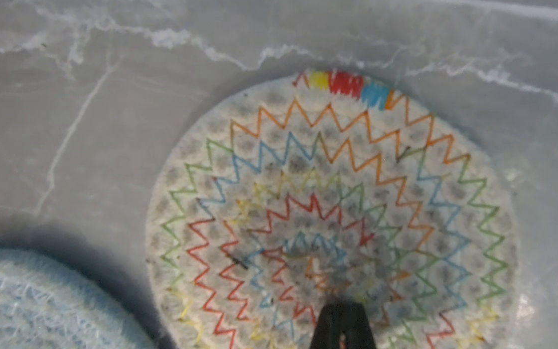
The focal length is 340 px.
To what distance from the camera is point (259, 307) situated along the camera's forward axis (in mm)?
109

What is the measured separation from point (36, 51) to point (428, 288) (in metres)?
0.131

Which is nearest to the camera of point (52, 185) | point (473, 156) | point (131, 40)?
point (473, 156)

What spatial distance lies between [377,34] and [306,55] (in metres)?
0.020

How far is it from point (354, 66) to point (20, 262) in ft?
0.381

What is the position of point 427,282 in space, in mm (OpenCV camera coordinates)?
(42, 29, 94)

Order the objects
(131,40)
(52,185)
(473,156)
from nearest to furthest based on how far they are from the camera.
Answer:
(473,156), (131,40), (52,185)

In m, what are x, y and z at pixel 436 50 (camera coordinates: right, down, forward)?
(0.041, -0.030, 0.080)

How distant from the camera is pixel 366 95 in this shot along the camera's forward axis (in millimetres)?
85

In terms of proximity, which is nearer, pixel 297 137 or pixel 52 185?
pixel 297 137

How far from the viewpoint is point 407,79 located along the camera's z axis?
0.274 feet

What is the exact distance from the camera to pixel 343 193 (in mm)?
94

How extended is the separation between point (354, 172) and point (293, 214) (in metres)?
0.021

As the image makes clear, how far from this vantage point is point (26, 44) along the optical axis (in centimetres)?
11.3

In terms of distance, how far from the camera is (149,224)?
0.112 metres

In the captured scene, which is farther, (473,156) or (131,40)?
(131,40)

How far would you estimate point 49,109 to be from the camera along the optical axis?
11.6cm

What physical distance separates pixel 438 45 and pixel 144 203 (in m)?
0.097

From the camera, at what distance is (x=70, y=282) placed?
0.122m

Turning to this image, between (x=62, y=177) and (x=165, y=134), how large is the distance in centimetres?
3.7

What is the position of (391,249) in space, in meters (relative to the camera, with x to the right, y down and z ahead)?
(0.032, 0.020, 0.094)

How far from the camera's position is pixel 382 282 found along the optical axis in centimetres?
9.8

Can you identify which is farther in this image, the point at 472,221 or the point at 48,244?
the point at 48,244
